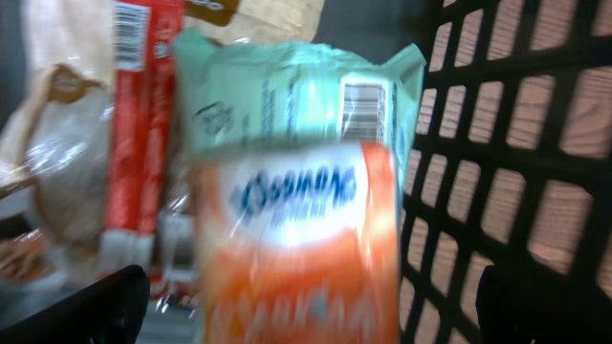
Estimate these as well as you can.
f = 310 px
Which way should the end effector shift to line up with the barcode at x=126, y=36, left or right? left
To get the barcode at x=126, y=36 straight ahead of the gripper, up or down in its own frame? up
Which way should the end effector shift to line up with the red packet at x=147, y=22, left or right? left
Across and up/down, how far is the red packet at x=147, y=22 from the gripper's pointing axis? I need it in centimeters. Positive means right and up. [-7.9, 7.2]
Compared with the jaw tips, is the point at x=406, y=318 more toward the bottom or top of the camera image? bottom
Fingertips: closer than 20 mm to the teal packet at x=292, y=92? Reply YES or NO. NO
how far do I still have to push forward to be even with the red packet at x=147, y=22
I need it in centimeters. 10.0
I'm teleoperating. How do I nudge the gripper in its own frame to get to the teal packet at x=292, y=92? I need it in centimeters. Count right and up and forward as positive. [-0.4, 5.3, 2.4]
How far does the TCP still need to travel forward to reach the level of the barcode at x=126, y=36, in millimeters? 98
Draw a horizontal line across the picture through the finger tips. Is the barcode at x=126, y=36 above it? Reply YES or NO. YES
